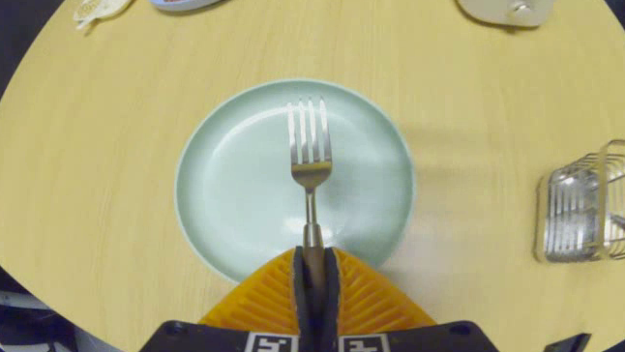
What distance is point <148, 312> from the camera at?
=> 256 millimetres
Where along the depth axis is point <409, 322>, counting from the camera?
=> 87 millimetres
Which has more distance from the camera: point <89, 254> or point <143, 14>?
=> point <143, 14>
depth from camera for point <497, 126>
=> 273 millimetres
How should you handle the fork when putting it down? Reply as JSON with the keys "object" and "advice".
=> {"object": "fork", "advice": "Keep a firm grip on the handle, lower it slowly and let go only once it is resting steadily."}
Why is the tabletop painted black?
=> It isn't black; it's light, yellowish wood-look.
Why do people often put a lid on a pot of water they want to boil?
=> A lid keeps the heat in, so the water boils sooner.
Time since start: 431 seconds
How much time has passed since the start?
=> 431 seconds.
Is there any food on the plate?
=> No, there is no food on the plate.
